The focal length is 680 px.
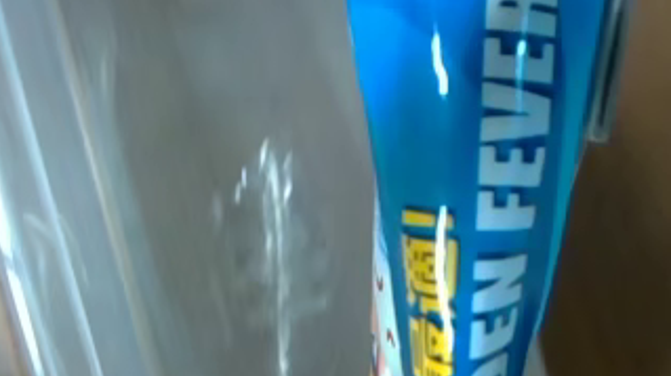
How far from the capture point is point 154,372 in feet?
0.927

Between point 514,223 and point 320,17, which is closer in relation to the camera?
point 514,223

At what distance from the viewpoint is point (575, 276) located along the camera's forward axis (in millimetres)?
303

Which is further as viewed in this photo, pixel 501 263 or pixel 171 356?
pixel 171 356

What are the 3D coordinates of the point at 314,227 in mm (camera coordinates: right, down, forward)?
(-8, 17, 291)

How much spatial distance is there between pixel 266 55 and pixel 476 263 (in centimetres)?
24.7

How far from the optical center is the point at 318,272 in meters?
0.290

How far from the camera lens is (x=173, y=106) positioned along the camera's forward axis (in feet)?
0.941

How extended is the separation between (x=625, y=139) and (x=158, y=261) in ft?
0.701

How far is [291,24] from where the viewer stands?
0.293 m

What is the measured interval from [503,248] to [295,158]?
23.8 centimetres

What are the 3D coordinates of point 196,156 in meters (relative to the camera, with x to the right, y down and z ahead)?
(-0.054, -0.013, 0.287)

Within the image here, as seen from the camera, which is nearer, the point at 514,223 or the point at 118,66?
the point at 514,223

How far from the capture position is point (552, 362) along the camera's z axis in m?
0.300

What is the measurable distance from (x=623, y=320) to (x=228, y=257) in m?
0.182

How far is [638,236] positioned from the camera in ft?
1.007

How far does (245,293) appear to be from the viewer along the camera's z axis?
0.287 m

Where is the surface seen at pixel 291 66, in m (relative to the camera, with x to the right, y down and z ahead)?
(-0.017, -0.051, 0.292)

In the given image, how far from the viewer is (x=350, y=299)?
0.956 ft

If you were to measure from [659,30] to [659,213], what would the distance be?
90 mm

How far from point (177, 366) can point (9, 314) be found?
0.209 feet
